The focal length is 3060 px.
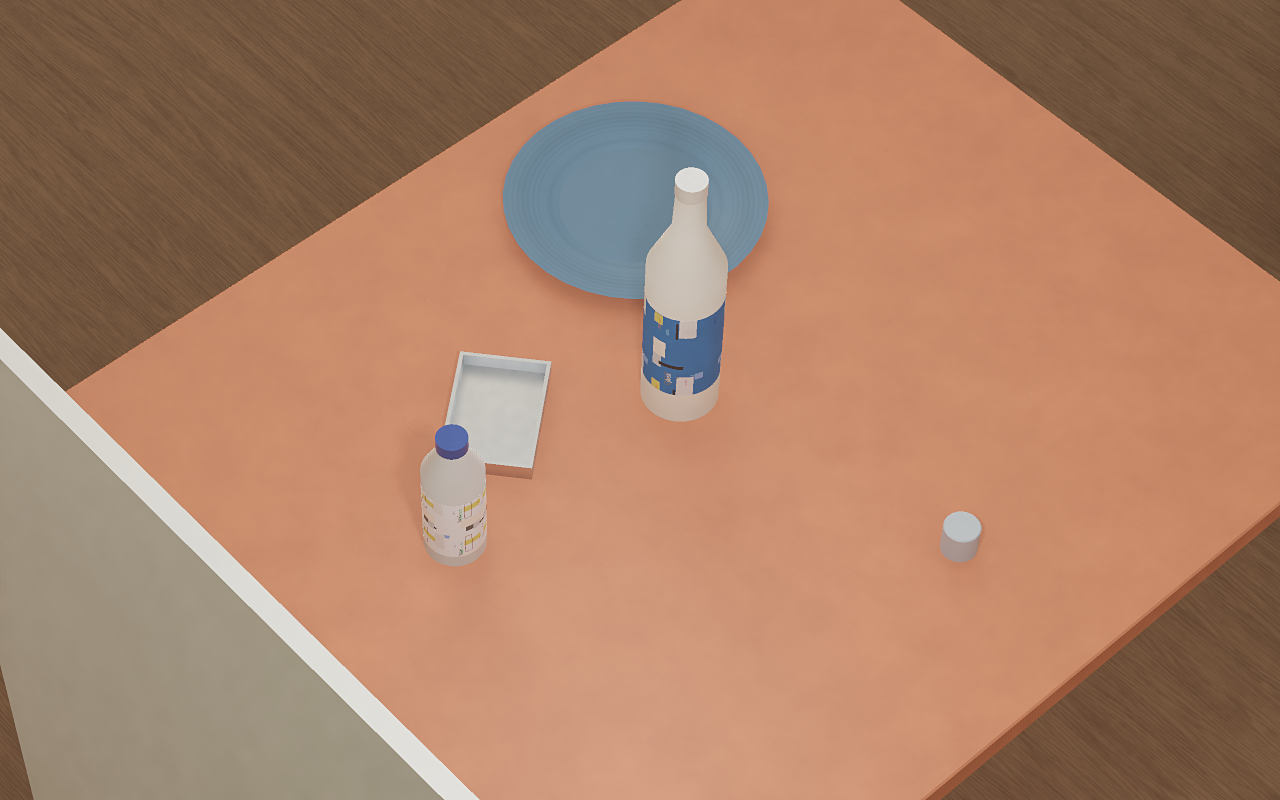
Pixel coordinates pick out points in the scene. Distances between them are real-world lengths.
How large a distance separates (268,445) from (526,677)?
35.9cm

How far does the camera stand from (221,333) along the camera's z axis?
2.98 m

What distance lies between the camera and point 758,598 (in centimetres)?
280.5

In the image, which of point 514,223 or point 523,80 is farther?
point 523,80

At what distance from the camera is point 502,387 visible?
116.01 inches

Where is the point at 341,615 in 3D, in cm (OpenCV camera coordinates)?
(-27.2, 19.6, 278.1)

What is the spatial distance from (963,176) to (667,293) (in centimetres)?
48.4

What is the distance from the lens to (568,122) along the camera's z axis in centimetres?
315.2

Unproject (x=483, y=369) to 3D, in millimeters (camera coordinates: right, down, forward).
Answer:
(-152, -30, 2960)

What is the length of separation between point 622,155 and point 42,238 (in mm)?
1307

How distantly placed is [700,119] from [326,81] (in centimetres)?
132.6

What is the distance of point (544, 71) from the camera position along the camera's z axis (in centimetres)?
439.6

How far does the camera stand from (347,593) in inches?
110.08

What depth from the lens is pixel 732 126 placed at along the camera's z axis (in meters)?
3.17

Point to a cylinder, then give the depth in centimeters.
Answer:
(960, 536), 281.2 centimeters

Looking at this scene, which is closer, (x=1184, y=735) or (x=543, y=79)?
(x=1184, y=735)

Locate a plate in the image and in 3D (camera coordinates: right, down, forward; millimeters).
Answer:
[623,194], at (-17, -209, 3105)

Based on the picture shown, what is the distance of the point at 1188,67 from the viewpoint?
443.5 centimetres

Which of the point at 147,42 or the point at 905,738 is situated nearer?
the point at 905,738
